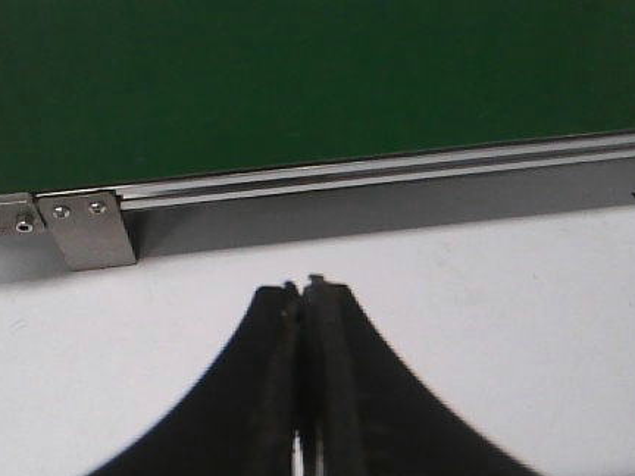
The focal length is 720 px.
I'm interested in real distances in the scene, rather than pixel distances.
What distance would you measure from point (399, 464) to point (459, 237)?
12.81 inches

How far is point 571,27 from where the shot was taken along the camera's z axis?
14.64 inches

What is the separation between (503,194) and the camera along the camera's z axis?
404 millimetres

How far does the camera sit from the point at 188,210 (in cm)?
38.9

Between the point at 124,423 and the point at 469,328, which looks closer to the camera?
the point at 124,423

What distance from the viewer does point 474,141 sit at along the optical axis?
1.092ft

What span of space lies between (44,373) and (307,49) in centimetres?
20.1

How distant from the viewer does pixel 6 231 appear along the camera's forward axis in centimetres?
31.8

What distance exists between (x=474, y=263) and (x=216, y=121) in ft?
0.505

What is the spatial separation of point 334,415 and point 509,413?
0.932ft

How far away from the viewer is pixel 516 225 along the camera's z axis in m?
0.395

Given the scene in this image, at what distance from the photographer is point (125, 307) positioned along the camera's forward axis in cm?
36.1

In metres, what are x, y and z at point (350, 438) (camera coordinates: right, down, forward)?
(0.003, 0.021, 0.077)

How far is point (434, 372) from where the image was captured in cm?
35.4

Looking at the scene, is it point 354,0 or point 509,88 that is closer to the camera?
point 509,88

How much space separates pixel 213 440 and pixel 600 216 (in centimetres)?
36.5

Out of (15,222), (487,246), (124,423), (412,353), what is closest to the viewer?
(15,222)

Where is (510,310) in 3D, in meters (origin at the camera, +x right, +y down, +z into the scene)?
(0.097, 0.036, 0.371)

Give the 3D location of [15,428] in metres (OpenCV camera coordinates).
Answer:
(-0.135, 0.085, 0.332)

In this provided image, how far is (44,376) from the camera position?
34.3 cm

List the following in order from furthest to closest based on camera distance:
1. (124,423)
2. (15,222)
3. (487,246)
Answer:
(487,246), (124,423), (15,222)

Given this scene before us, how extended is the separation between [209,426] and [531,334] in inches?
12.26
